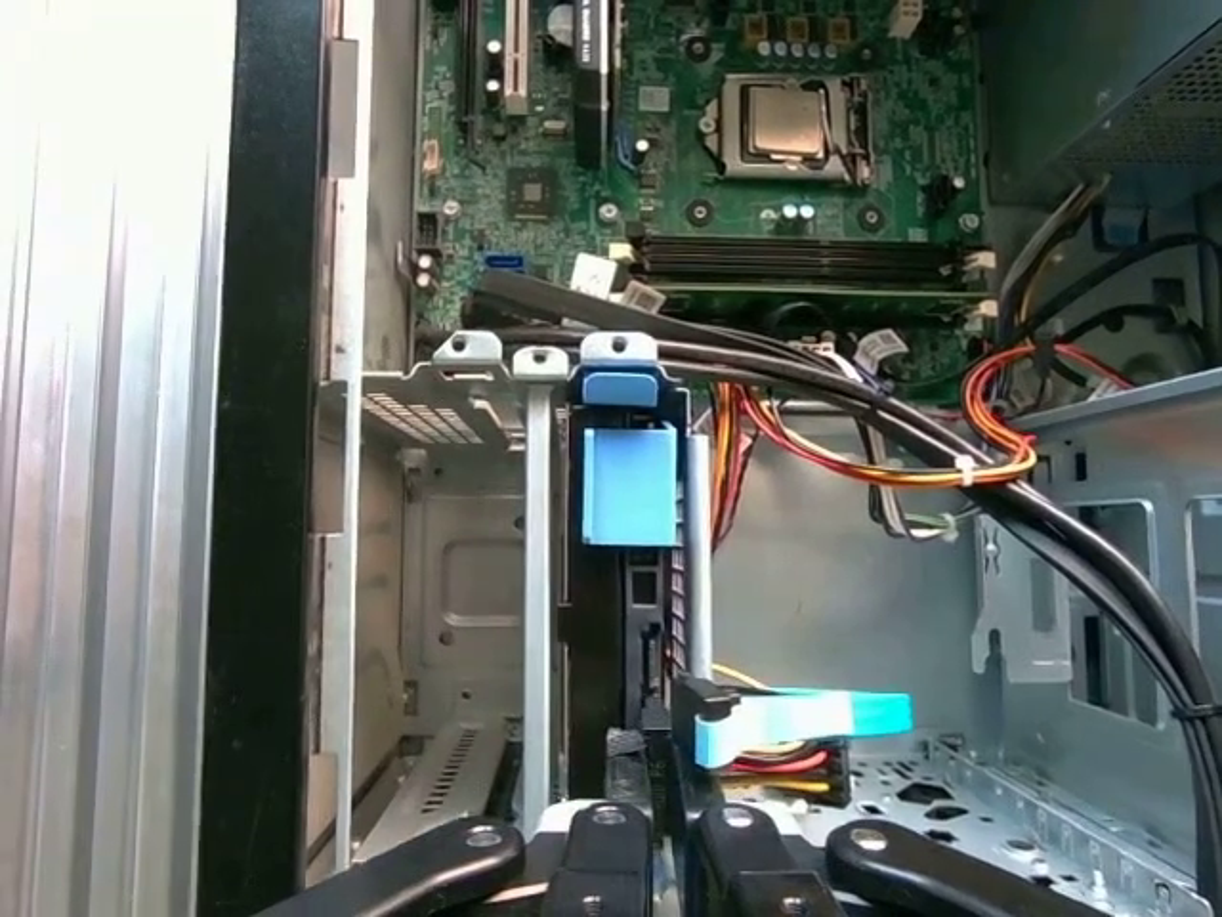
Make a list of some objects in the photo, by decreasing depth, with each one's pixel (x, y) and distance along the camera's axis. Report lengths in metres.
- green computer motherboard: [695, 83]; 0.326 m
- computer processor: [762, 127]; 0.320 m
- black cable bundle: [1110, 270]; 0.307 m
- red and yellow wire: [1018, 457]; 0.238 m
- black cable bundle: [1074, 549]; 0.222 m
- blue plastic latch: [631, 476]; 0.170 m
- blue plastic latch: [608, 388]; 0.168 m
- blue plastic latch: [785, 715]; 0.139 m

